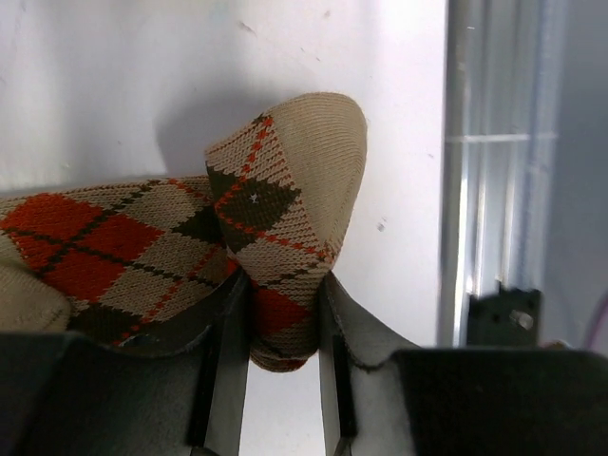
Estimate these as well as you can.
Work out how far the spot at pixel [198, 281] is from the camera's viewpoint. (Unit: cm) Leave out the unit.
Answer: 13.7
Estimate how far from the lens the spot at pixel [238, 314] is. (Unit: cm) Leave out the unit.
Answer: 10.2
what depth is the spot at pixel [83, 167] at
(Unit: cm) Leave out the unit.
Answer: 12.8
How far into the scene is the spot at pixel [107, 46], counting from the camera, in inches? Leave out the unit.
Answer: 5.0
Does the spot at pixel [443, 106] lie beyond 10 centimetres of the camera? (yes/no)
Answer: yes
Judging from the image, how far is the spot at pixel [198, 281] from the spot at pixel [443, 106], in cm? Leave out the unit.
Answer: 16.2
